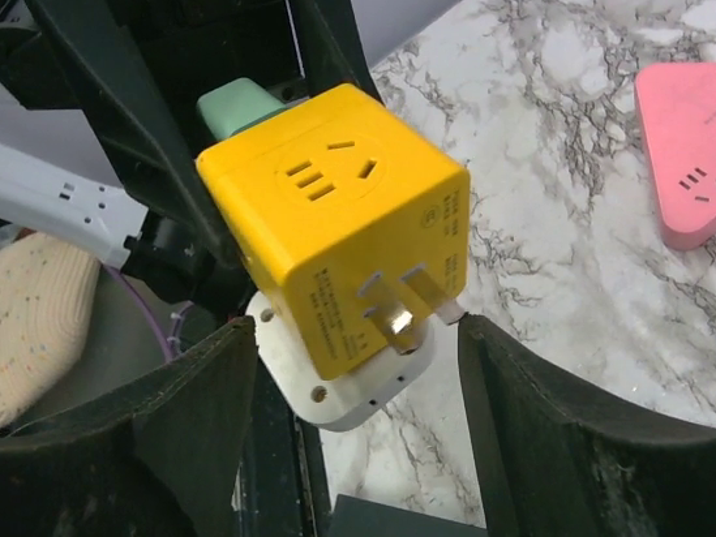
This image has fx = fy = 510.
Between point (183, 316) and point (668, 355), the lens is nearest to point (668, 355).
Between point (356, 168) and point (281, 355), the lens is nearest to point (356, 168).
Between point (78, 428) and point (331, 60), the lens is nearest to point (78, 428).
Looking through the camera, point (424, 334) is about 16 cm away.
